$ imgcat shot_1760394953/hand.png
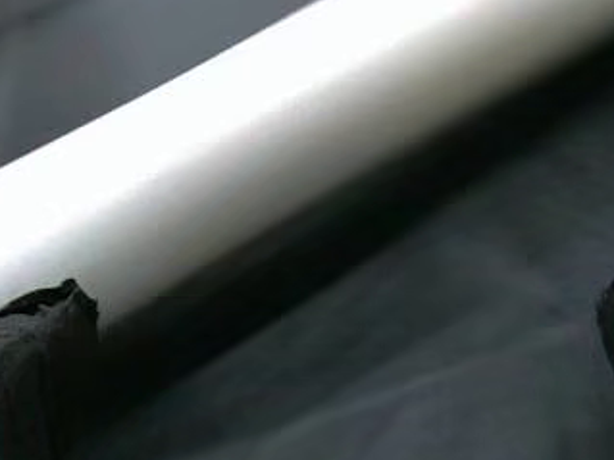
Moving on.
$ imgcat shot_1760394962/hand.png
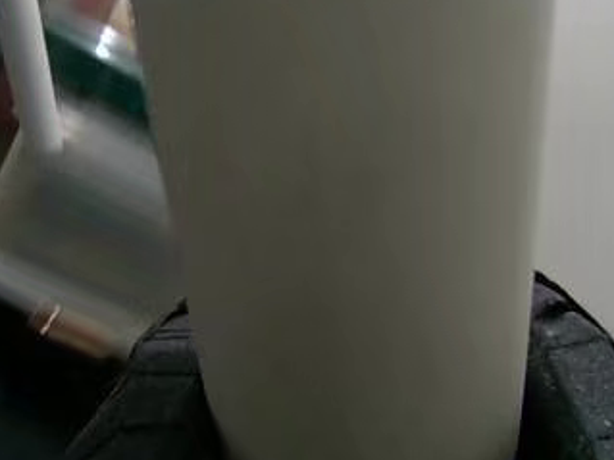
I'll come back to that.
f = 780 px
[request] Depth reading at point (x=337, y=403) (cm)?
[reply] Along the camera's viewing axis, point (x=337, y=403) is 6.2 centimetres out.
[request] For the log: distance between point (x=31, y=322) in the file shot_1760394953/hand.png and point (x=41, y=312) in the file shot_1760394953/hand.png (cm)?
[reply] A string stretched from point (x=31, y=322) in the file shot_1760394953/hand.png to point (x=41, y=312) in the file shot_1760394953/hand.png would measure 0.3 centimetres.
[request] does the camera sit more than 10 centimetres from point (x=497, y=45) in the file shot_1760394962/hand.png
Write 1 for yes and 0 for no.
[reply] 0
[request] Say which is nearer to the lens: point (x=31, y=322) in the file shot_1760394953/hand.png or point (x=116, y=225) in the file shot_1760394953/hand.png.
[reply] Between point (x=31, y=322) in the file shot_1760394953/hand.png and point (x=116, y=225) in the file shot_1760394953/hand.png, the one more in the foreground is point (x=31, y=322) in the file shot_1760394953/hand.png.
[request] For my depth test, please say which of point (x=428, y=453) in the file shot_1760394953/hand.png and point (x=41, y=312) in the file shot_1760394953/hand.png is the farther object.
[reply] Comparing point (x=41, y=312) in the file shot_1760394953/hand.png and point (x=428, y=453) in the file shot_1760394953/hand.png, the more distant object is point (x=428, y=453) in the file shot_1760394953/hand.png.
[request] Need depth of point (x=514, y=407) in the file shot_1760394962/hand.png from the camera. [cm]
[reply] From where the picture was taken, point (x=514, y=407) in the file shot_1760394962/hand.png is about 6.9 centimetres away.
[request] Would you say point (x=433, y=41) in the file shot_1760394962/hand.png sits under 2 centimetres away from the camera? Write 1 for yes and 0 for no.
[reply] 0
